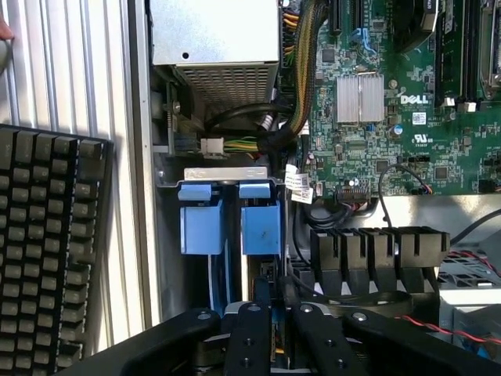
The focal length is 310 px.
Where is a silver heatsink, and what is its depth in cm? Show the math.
Location: (361, 93)
Edges: (360, 74), (360, 121)
Size in the image = 121 - 74 = 47 px
Actual size ≈ 4.4 cm
Distance = focal length × actual size / size in the image = 310 × 4.4 / 47 = 29.0 cm
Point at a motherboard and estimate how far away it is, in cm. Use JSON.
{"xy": [405, 95], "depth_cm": 29.6}
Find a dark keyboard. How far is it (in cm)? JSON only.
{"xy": [55, 174], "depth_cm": 29.4}
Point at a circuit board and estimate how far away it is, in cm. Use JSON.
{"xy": [449, 145], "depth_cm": 29.9}
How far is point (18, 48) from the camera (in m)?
0.318
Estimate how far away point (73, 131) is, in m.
0.324
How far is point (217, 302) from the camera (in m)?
0.201
